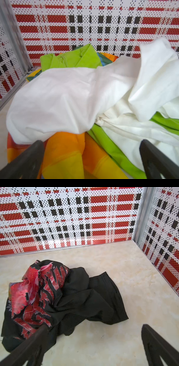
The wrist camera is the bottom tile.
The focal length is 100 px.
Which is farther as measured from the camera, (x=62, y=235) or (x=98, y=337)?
(x=62, y=235)

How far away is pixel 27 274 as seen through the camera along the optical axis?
0.213m

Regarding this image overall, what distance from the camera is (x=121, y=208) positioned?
0.434 metres

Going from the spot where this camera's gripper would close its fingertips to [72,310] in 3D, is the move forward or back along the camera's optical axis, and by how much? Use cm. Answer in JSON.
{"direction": "forward", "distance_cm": 11.7}

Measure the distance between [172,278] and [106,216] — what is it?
36.9 cm

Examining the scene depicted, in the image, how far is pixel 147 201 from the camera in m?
0.397

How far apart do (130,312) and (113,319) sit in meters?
0.052

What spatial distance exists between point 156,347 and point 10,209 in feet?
1.880

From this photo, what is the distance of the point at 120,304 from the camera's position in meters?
0.274

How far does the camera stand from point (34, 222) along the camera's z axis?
0.451 meters

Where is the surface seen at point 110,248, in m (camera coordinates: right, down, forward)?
(0.099, -0.126, 0.466)

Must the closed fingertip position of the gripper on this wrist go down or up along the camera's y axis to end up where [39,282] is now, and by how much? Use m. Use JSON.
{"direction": "up", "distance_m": 0.038}

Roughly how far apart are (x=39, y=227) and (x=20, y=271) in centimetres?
20.7

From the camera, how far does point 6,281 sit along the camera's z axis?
37.8cm

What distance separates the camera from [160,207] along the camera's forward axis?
1.185 ft

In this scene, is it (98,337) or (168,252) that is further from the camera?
(168,252)

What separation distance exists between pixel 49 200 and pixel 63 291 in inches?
14.41

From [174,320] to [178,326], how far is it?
0.046ft

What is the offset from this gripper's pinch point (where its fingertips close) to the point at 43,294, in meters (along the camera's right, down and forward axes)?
(-0.103, -0.012, 0.126)

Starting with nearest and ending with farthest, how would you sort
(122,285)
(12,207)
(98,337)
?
(98,337), (122,285), (12,207)

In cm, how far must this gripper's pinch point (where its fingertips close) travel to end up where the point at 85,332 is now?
17.3

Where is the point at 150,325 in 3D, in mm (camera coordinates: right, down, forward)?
(154, 115, 243)

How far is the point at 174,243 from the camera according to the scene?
0.327 meters

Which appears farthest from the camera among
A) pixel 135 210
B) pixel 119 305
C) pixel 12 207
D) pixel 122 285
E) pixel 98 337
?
pixel 135 210

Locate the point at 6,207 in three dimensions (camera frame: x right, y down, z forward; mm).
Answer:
(-318, -250, 403)

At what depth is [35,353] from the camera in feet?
0.284

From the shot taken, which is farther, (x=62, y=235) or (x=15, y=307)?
(x=62, y=235)
